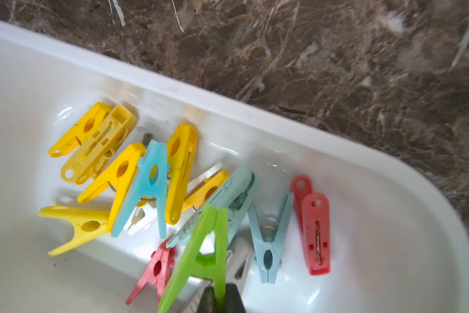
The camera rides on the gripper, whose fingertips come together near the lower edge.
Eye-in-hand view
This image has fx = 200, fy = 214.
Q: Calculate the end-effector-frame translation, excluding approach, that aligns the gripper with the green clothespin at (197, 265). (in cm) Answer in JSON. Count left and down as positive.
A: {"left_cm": 0.9, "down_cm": -2.4}
